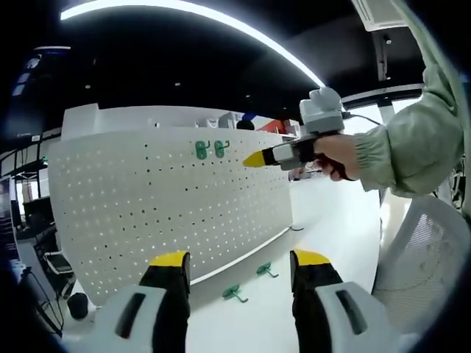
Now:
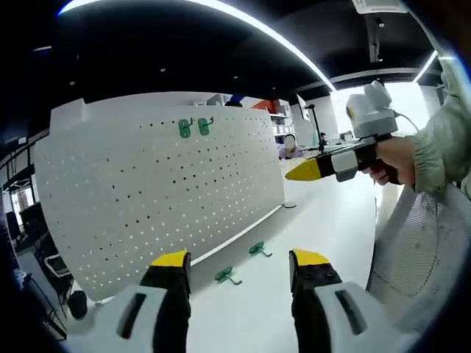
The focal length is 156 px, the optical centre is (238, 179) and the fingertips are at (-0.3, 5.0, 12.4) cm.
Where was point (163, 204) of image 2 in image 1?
[176, 221]
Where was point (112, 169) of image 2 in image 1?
[128, 184]
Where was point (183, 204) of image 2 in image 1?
[196, 223]
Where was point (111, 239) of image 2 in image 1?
[121, 250]
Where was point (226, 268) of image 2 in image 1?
[233, 286]
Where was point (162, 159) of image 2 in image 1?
[178, 179]
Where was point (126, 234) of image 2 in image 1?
[136, 247]
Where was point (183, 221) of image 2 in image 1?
[194, 239]
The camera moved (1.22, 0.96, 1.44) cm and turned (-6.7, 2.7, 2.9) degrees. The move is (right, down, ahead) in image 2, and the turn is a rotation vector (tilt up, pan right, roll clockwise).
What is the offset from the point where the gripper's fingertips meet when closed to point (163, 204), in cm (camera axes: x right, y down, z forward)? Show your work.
Same point in image 1: (176, 221)
Lens distortion: small
Without the rotation = (176, 221) rotated by (6.7, -2.7, -2.9) degrees = (171, 206)
Parallax in x = 171 - 163 = 8 px, too small to triangulate
Depth ~ 29.1 cm
Right of the camera ~ -15.5 cm
Down from the camera ~ 5.0 cm
Offset = (right, down, depth) - fingertips = (-15.5, 5.0, 29.1) - (-0.3, 5.0, 12.4) = (-15.2, 0.0, 16.7) cm
Between the fingers? no
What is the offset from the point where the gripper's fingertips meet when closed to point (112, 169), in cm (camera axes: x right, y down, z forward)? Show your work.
Same point in image 1: (128, 184)
Lens distortion: too large to triangulate
Depth ~ 22.0 cm
Right of the camera ~ -23.4 cm
Down from the camera ~ -1.9 cm
Offset = (right, down, depth) - fingertips = (-23.4, -1.9, 22.0) - (-0.3, 5.0, 12.4) = (-23.1, -6.9, 9.6) cm
Between the fingers? no
